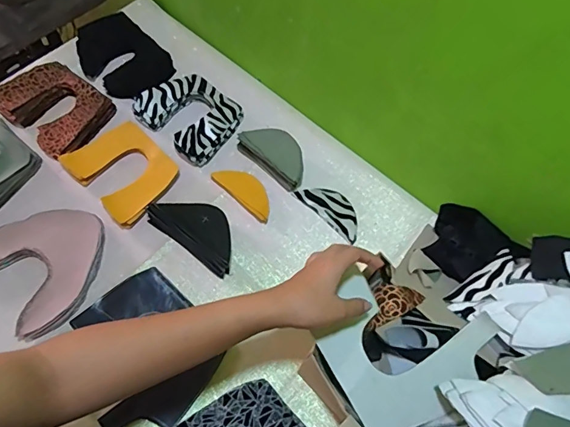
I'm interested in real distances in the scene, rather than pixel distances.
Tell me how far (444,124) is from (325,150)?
0.22 m

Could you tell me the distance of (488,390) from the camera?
447 millimetres

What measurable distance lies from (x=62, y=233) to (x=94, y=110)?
218 mm

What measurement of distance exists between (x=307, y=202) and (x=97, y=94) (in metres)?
0.39

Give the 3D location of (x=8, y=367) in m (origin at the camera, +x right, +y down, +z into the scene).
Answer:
(-0.197, 0.109, 0.297)

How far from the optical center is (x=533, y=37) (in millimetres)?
481

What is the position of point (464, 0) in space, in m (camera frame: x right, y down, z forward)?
(0.188, -0.226, 0.500)

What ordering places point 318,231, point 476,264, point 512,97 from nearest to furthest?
point 512,97 → point 476,264 → point 318,231

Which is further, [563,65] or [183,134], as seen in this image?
[183,134]

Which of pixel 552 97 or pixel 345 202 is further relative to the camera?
pixel 345 202

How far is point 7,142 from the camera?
0.67 meters

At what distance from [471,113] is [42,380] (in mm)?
532

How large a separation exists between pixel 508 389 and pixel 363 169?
0.41 meters

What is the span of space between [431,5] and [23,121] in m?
0.63

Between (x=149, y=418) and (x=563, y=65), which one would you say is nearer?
(x=563, y=65)

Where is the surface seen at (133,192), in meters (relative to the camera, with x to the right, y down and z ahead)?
(-0.229, -0.031, 0.651)

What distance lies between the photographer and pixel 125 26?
0.80m

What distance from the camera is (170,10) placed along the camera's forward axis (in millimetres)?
897

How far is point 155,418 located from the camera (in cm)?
52.3

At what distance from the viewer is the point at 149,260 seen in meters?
0.62

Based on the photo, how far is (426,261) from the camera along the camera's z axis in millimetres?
596

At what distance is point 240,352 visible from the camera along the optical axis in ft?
1.89

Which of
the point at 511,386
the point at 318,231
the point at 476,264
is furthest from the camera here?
the point at 318,231
